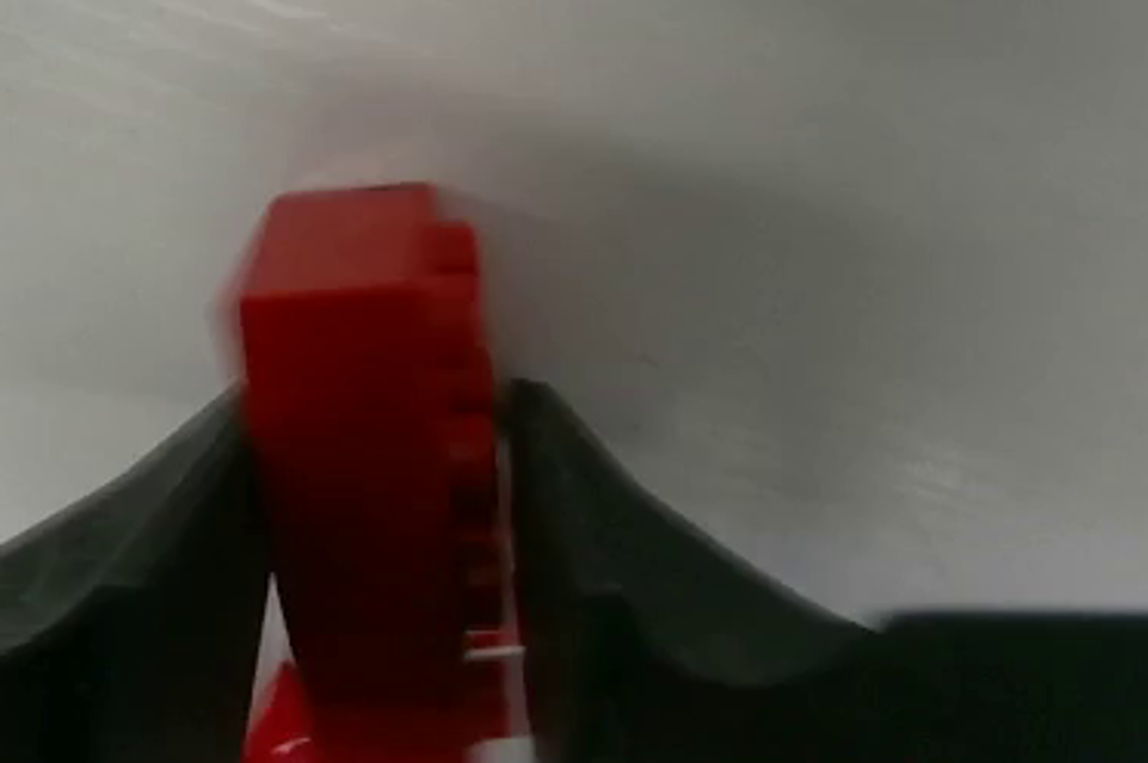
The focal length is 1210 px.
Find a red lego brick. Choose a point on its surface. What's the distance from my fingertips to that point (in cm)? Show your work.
Where the fingertips would meet: pixel (391, 411), depth ≈ 14.9 cm
Red lego brick: pixel (367, 373), depth ≈ 11.6 cm
Forward = object depth - fingertip depth = 11.6 - 14.9 = -3.3 cm
Right of the fingertips ≈ -0.1 cm
Down from the fingertips ≈ -0.8 cm
Total distance = sqrt(forward^2 + right^2 + down^2) = sqrt((-3.3)^2 + (-0.1)^2 + (-0.8)^2) = 3.4 cm
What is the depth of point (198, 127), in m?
0.140
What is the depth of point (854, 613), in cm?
15.7
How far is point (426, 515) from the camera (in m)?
0.122
